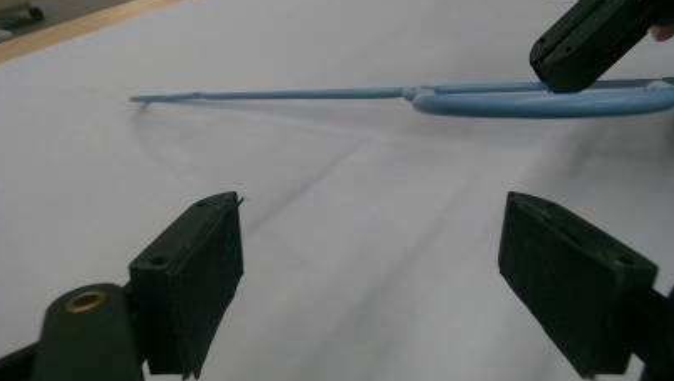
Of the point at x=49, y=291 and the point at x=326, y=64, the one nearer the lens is the point at x=49, y=291.
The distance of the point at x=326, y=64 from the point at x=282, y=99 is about 6.0cm.
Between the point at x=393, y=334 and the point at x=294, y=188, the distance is 10.0cm.
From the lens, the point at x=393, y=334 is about 16.2cm away.
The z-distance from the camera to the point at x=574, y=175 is 22.7cm.
